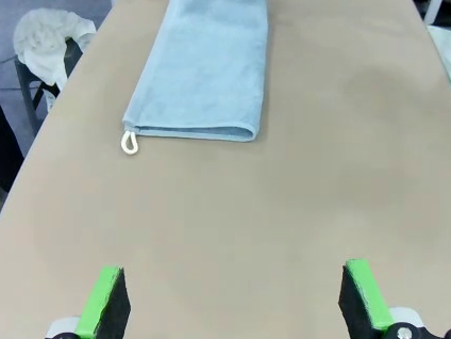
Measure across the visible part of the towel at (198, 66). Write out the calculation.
Real size ≈ 17.5 cm
Edge pixels: (146, 63), (264, 71)
Apparent size = √((264 - 146)² + (71 - 63)²) = 118 px
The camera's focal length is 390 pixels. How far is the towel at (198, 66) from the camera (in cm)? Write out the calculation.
Distance from the camera = focal length · real size / apparent size = 390 · 17.5 / 118 = 57.8 cm
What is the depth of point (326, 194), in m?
0.430
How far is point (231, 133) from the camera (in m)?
0.478
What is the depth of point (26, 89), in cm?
137.1
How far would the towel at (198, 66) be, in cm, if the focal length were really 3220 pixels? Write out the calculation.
Distance from the camera = focal length · real size / apparent size = 3220 · 17.5 / 118 = 477.5 cm
